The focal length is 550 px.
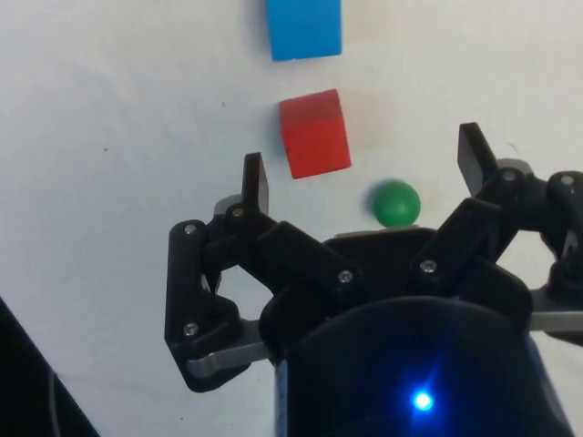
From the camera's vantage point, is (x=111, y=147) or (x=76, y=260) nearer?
(x=111, y=147)

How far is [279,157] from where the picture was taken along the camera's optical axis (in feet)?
1.627

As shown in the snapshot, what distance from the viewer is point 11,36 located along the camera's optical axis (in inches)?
16.76

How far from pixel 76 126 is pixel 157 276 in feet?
0.589

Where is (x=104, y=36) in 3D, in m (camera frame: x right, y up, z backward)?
(-0.145, 0.147, -0.428)

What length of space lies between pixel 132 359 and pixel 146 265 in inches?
6.05

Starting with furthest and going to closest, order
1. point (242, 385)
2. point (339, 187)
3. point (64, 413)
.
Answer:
point (64, 413)
point (242, 385)
point (339, 187)

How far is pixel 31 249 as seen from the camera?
555 mm

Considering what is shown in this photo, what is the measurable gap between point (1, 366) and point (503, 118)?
25.56 inches

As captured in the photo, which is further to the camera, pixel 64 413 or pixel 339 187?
pixel 64 413

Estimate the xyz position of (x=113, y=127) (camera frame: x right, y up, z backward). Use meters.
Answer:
(-0.153, 0.086, -0.475)

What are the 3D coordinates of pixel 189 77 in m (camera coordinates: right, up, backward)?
(-0.084, 0.122, -0.449)

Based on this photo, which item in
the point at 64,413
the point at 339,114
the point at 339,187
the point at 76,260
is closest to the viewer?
the point at 339,114

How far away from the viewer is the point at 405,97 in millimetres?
465

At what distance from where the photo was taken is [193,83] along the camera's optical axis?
452 mm

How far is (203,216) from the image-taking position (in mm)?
534

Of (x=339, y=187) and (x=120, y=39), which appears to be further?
(x=339, y=187)

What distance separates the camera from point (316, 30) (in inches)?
14.84

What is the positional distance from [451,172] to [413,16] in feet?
0.493

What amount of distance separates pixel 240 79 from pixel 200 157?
0.267 feet

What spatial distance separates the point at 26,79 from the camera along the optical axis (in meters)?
0.447

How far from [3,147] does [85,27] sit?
0.138 metres

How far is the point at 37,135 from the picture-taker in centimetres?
47.7
